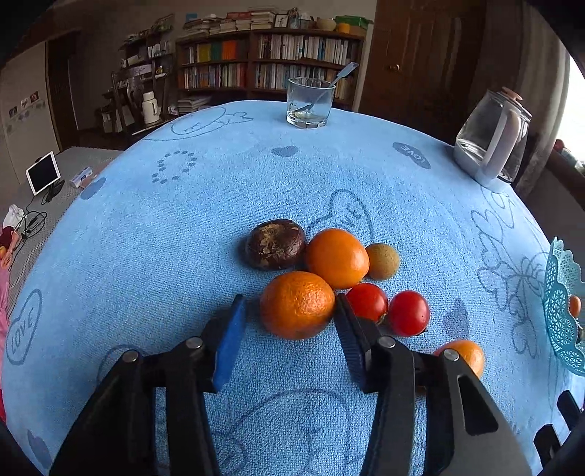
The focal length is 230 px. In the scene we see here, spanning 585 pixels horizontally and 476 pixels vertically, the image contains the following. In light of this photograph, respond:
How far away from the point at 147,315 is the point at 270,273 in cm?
8.7

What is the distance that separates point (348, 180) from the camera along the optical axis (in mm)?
224

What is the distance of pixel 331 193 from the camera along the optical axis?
0.675 feet

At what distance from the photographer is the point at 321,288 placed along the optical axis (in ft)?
0.357

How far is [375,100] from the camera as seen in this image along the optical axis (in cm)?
141.2

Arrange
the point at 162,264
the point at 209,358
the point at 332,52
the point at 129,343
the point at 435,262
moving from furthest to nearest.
1. the point at 332,52
2. the point at 435,262
3. the point at 162,264
4. the point at 129,343
5. the point at 209,358

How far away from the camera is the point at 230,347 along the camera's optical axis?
3.31 inches

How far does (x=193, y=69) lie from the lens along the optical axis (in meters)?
1.494

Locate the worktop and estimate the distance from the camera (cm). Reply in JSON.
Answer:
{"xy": [182, 238], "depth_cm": 15.5}

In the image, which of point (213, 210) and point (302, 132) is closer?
point (213, 210)

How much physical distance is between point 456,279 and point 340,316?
0.431 ft

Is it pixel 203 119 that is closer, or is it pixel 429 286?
pixel 429 286

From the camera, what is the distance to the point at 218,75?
1.494 m

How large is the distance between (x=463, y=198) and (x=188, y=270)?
33.3 centimetres

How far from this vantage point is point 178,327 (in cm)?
11.5

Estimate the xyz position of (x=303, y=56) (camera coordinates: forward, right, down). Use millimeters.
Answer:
(1221, 99, -1337)

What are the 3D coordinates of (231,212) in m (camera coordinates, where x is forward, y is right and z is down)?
(0.178, -0.048, -0.023)

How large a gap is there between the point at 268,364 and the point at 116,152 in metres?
1.505
